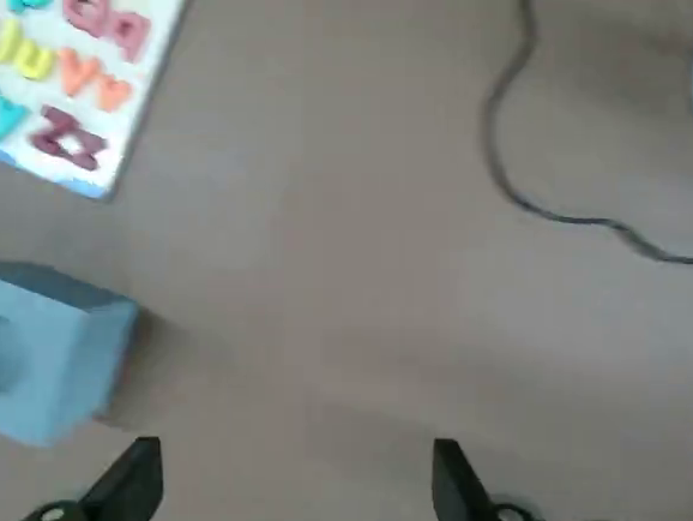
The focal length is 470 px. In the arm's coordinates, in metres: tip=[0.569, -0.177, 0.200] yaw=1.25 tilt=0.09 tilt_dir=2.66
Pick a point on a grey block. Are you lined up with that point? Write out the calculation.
Grey block: pixel (22, 349)
Spot straight below the gripper: (314, 352)
Gap right in the image: about -0.179 m
Gap up in the image: about 0.011 m
Image right, in the arm's axes = (cos(yaw), sin(yaw)) = (cos(1.25), sin(1.25)) = (0.315, 0.949)
Image up, in the arm's axes = (-sin(yaw), cos(yaw)) = (-0.949, 0.315)
Move = gap right * image right + gap up * image up = -0.179 * (0.315, 0.949) + 0.011 * (-0.949, 0.315) = (-0.067, -0.166) m
New position = tip + move = (0.569, -0.177) + (-0.067, -0.166) = (0.502, -0.343) m
Distance to move = sqrt((-0.067)^2 + (-0.166)^2) = 0.179 m
Lined up (within 0.02 m)? 0.179 >= 0.02, so no
